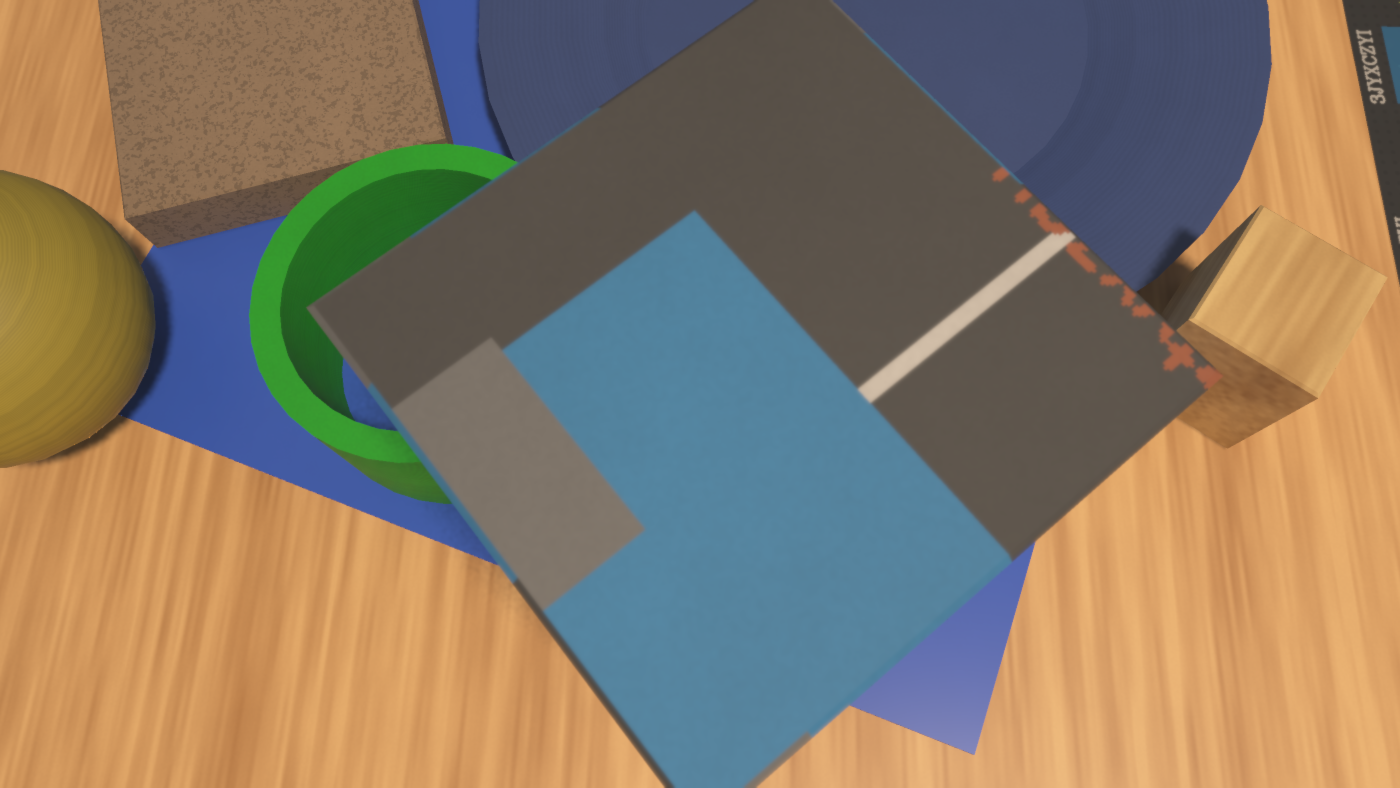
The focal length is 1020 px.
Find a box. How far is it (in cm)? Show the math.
Location: (757, 381)
Edge pixels: (502, 568), (1020, 181)
Apparent span = sqrt((1020 - 502)^2 + (568 - 181)^2) = 647 px
Physical span: about 6.9 cm
Depth = focal length * physical span / apparent span = 1020 * 6.9 / 647 = 10.9 cm
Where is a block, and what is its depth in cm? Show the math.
Location: (1268, 322)
Edge pixels: (1198, 429), (1310, 233)
Apparent span = sqrt((1310 - 1198)^2 + (429 - 233)^2) = 226 px
Physical span: about 6.3 cm
Depth = focal length * physical span / apparent span = 1020 * 6.3 / 226 = 28.4 cm
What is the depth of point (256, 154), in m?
0.315
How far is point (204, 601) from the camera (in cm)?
29.4
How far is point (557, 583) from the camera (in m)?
0.098
